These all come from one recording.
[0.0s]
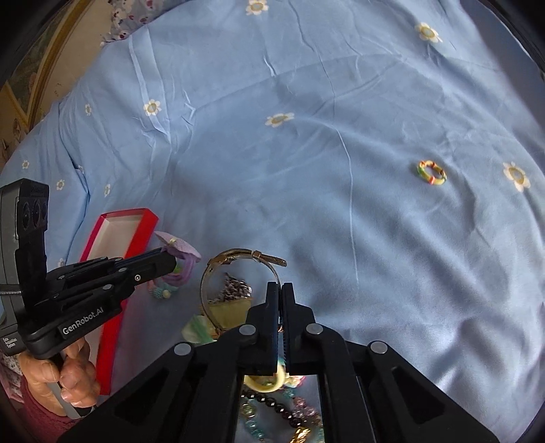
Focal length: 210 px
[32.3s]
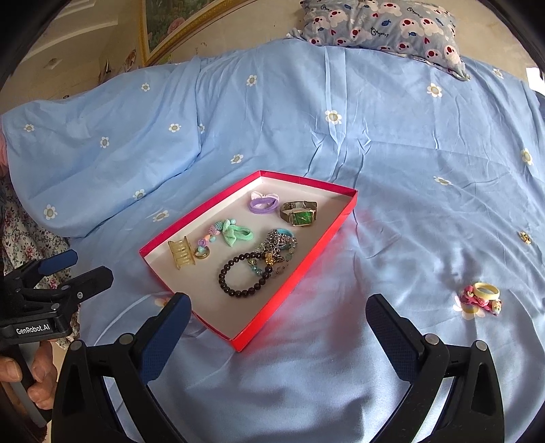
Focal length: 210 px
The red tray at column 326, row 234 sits 0.249 meters from the camera.
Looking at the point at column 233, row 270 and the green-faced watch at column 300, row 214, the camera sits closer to the point at column 233, row 270.
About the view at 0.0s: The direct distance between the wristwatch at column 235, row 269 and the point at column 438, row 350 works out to 0.174 meters.
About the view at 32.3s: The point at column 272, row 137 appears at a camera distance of 0.584 meters.
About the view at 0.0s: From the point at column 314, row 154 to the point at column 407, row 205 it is 0.113 meters.
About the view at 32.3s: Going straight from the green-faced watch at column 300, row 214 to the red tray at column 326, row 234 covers 0.059 meters.
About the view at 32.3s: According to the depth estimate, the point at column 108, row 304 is 0.182 meters from the camera.
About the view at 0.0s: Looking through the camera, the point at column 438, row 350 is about 0.086 meters away.
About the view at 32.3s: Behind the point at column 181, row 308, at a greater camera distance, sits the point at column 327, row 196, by 0.262 meters.
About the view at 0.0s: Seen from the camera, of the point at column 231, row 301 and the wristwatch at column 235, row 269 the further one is the wristwatch at column 235, row 269.
